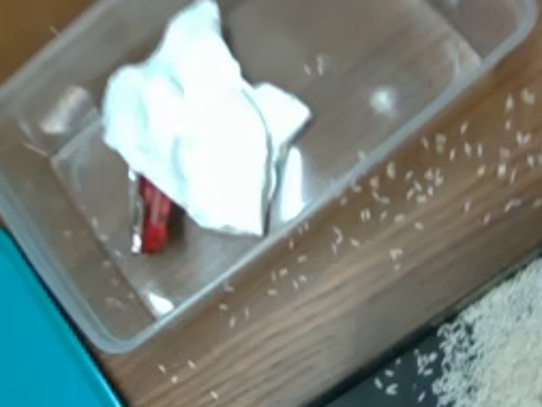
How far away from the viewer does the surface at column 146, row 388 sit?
around 48.7 centimetres

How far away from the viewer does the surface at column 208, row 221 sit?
around 46.9 centimetres

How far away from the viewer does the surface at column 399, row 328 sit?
around 46.8 centimetres

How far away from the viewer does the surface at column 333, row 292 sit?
around 47.9 centimetres

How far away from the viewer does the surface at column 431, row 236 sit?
around 47.4 centimetres

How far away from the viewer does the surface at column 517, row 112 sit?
around 47.8 centimetres

